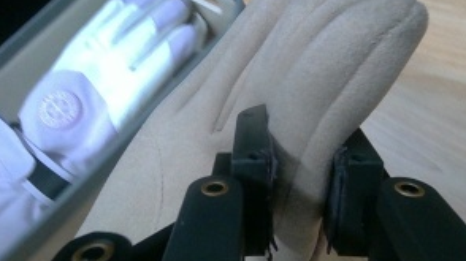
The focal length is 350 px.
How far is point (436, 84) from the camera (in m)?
0.253
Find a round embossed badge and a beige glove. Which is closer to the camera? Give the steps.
Round embossed badge: at (61, 103), depth ≈ 25.9 cm
Beige glove: at (308, 57), depth ≈ 8.4 cm
Depths: 8.4 < 25.9
Closer: beige glove
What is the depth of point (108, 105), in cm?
26.0
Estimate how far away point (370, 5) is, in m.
0.080
